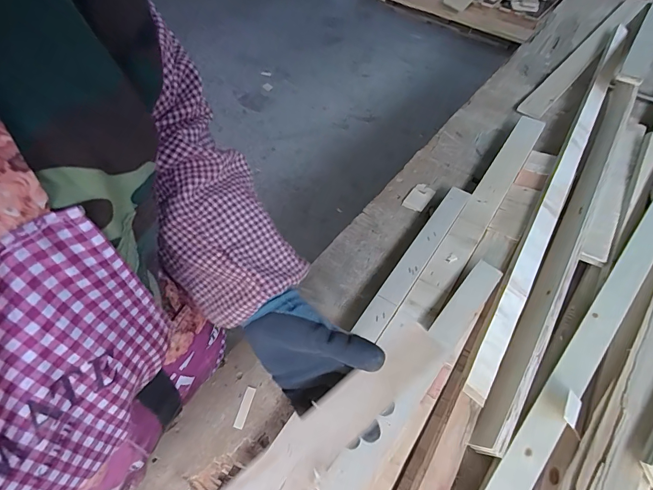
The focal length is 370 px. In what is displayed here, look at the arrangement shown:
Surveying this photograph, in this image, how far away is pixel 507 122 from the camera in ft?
2.688

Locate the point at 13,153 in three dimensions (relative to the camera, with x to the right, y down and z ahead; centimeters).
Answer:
(-12.6, -3.7, 15.8)

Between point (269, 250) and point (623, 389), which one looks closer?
point (269, 250)

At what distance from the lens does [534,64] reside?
0.950 m

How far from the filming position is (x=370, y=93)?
1900mm

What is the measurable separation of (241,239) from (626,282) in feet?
1.776

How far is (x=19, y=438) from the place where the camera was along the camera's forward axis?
7.07 inches

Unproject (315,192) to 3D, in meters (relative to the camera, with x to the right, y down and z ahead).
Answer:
(-0.042, -0.223, 1.593)

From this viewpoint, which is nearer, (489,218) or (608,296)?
(608,296)

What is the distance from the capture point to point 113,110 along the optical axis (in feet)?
0.623

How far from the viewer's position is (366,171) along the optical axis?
1.567 metres

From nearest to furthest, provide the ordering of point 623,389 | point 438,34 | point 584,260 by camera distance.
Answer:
point 623,389 < point 584,260 < point 438,34

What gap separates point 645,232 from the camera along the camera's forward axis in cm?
56.9

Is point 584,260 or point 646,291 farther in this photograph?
point 584,260

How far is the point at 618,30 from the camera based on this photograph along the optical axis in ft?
3.262

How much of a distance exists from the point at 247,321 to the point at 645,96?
106.1 centimetres

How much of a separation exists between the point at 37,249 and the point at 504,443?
475mm

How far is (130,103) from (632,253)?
0.670 m

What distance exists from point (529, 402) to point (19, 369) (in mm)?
492

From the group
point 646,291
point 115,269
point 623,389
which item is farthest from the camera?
point 646,291

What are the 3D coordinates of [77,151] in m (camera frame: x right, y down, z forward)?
(-0.116, -0.044, 0.182)

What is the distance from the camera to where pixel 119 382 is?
0.725ft

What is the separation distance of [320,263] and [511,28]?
6.856ft
